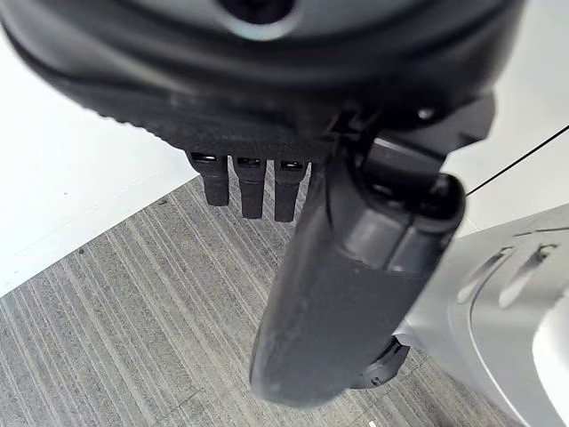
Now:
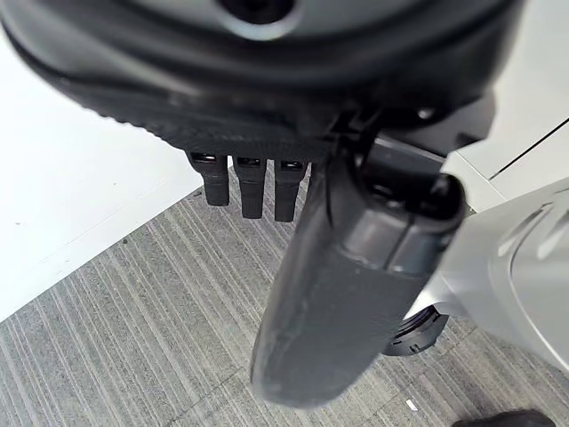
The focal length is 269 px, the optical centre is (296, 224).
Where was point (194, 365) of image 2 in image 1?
[151, 385]
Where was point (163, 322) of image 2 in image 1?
[119, 339]
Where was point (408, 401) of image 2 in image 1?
[371, 423]
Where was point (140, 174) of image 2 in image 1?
[96, 183]
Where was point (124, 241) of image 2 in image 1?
[81, 251]
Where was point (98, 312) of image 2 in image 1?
[49, 327]
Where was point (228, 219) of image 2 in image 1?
[194, 230]
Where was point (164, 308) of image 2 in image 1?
[121, 324]
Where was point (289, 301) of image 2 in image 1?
on the gripper
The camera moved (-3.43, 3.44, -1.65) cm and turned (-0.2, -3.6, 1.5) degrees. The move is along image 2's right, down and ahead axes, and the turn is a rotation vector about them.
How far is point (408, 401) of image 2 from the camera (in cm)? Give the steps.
In image 1: (371, 423)
Lens distortion: small
Corrected for the turn = (371, 423) rotated by (0.2, 3.6, -1.5) degrees = (395, 423)
Shift in y = 423 − 401 = 22 px
Pixels from centre = 423 − 224 = 199 px
Depth = (focal length × move down − pixels from centre × move ahead) ÷ shift = (269 × 3.44 − 199 × (-1.65)) ÷ 22 = (925.36 − (-328.35)) ÷ 22 = 1253.71 ÷ 22 = 57.0 cm
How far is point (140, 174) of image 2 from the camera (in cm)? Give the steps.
In image 1: (96, 183)
Lens distortion: small
Corrected for the turn = (96, 183) rotated by (0.2, 3.6, -1.5) degrees = (120, 189)
Shift in x = 120 − 140 = -20 px
Pixels from centre = 120 − 296 = -176 px
Depth = (focal length × move right − pixels from centre × move ahead) ÷ shift = (269 × (-3.43) − (-176) × (-1.65)) ÷ (-20) = (-922.67 − 290.4) ÷ (-20) = -1213.07 ÷ (-20) = 60.7 cm
